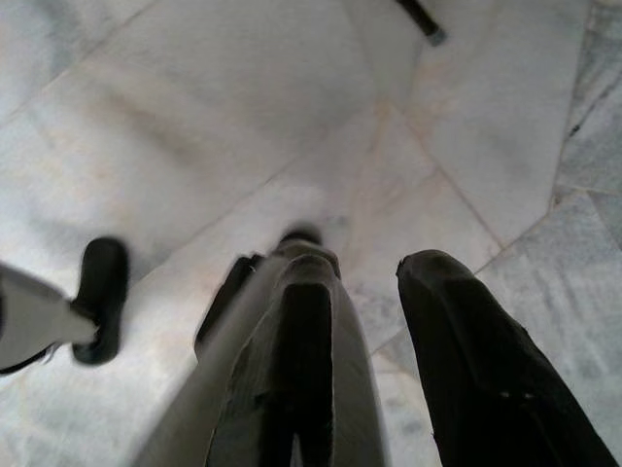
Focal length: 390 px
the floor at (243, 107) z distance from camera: 61 cm
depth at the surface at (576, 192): 64 cm
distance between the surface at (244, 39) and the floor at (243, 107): 10 cm
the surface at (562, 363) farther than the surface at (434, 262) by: 57 cm
